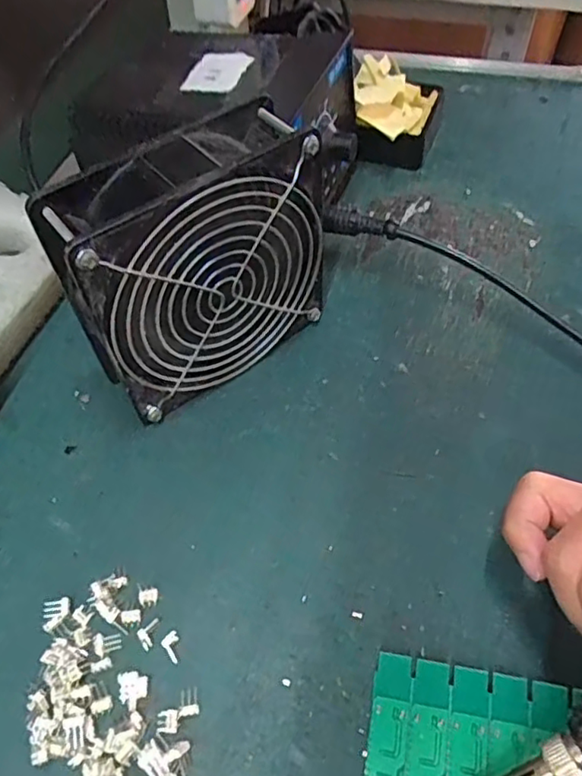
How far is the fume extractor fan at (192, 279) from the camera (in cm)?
28.4
